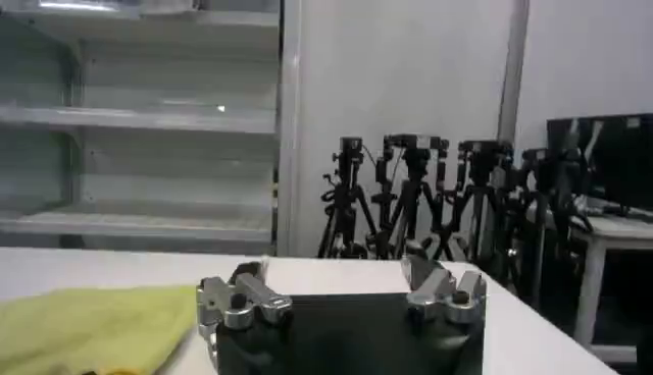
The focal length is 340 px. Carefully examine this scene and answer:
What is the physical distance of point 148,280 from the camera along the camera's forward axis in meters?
0.561

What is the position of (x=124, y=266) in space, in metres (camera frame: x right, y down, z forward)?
(-0.378, 0.133, 0.616)

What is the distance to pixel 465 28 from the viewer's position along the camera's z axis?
1.650m

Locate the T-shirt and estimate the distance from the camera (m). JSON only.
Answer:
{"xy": [98, 322], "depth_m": 0.396}

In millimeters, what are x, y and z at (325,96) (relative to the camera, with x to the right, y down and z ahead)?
(-23, -472, 1633)

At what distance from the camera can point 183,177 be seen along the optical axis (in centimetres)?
147.2

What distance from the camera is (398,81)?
1.660m

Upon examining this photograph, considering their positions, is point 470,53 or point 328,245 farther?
point 470,53

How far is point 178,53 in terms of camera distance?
1.440 metres

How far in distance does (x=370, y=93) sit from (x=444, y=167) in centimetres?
53.8

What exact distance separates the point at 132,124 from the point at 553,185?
5.027 feet

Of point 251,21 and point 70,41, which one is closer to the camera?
point 251,21

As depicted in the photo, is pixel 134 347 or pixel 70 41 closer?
pixel 134 347

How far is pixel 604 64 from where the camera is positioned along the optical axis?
5.583 feet

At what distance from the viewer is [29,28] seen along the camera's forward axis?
1207 mm

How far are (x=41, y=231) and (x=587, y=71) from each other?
2.460m

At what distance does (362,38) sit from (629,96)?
141.2 cm

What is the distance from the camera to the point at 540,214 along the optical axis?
4.170ft
